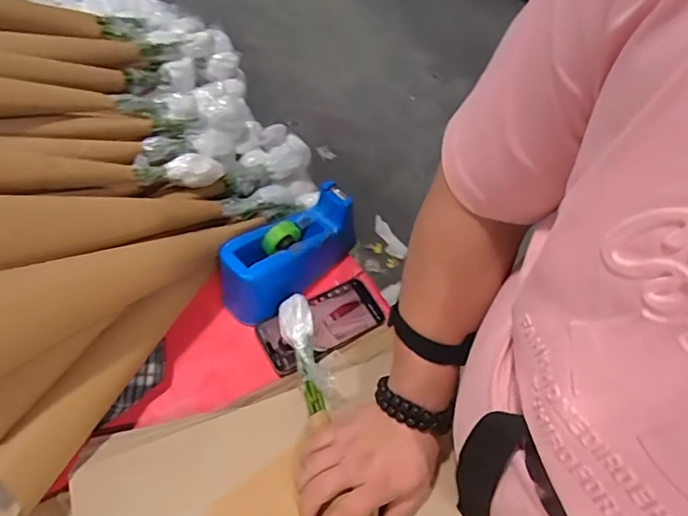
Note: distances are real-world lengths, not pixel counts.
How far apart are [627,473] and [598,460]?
1.4 centimetres

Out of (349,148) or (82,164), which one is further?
(349,148)

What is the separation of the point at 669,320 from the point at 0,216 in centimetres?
53.6

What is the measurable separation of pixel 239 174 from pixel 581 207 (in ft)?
1.781

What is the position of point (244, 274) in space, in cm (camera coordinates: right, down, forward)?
(-11.9, 1.9, 61.1)

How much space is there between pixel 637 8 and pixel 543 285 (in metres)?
0.138

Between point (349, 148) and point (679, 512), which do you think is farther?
point (349, 148)

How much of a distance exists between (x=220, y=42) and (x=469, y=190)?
2.300 ft

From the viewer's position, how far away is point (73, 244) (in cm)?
52.9

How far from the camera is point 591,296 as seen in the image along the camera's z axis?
256 mm

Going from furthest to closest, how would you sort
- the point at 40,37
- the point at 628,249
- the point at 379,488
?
the point at 40,37, the point at 379,488, the point at 628,249

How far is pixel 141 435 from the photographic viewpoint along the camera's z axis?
55.2cm

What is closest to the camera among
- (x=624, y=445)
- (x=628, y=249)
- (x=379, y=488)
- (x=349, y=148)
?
(x=628, y=249)

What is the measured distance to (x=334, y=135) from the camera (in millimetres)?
2093

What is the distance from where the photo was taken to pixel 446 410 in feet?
1.631

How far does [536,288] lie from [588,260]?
0.151 feet

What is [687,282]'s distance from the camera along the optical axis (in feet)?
0.686

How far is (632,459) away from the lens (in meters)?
0.258

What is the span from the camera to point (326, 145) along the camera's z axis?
204.7 centimetres

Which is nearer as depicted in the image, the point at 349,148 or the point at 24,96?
the point at 24,96

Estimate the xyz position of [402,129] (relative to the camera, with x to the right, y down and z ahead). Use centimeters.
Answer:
(24.3, -53.9, 218.5)

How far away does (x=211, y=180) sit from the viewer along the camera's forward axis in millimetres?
678

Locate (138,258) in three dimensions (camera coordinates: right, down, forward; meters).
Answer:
(-0.222, 0.000, 0.553)
